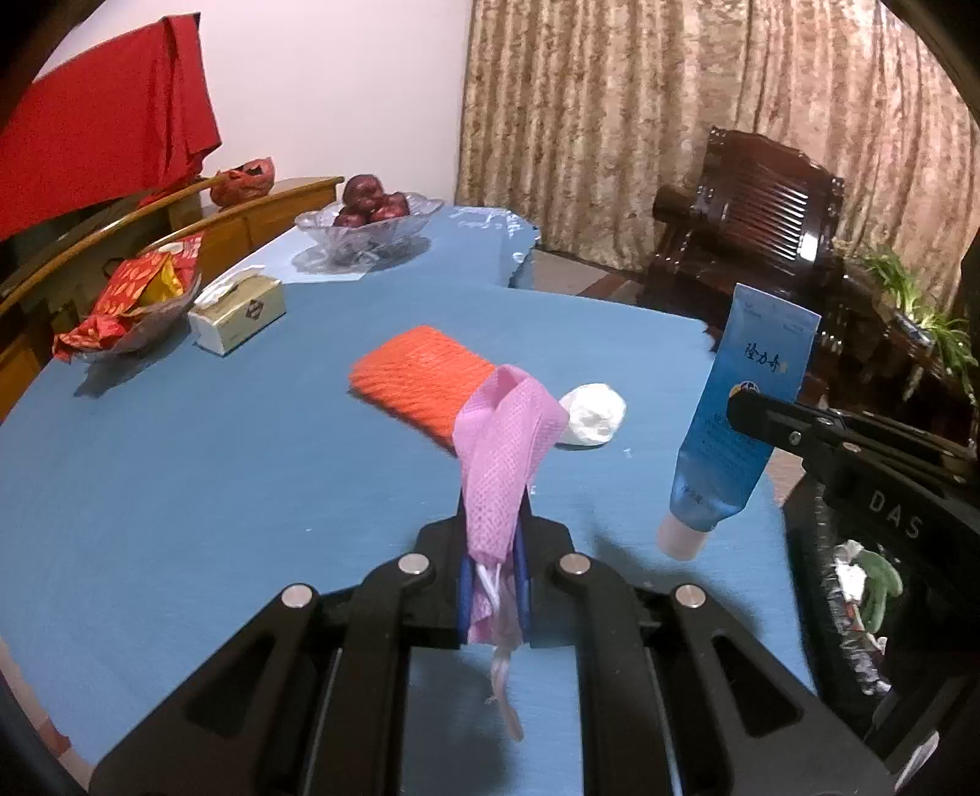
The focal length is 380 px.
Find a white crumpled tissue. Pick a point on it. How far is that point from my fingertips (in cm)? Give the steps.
Where the fingertips would meet: pixel (492, 500), depth ≈ 13.1 cm
White crumpled tissue: pixel (593, 413), depth ≈ 27.7 cm
Ahead = object depth - fingertip depth = 27.7 - 13.1 = 14.6 cm
Right of the fingertips ≈ 7.6 cm
Down from the fingertips ≈ -2.6 cm
Straight-line distance = √(ahead² + right² + down²) = √(14.6² + 7.6² + (-2.6)²) = 16.7 cm
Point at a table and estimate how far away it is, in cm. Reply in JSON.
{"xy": [184, 490], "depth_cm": 23.4}
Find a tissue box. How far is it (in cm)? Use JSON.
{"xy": [239, 312], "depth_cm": 37.4}
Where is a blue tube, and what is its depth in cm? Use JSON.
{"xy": [727, 456], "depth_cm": 15.1}
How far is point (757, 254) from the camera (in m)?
1.29
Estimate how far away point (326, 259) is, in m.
0.62
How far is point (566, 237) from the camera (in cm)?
211.1
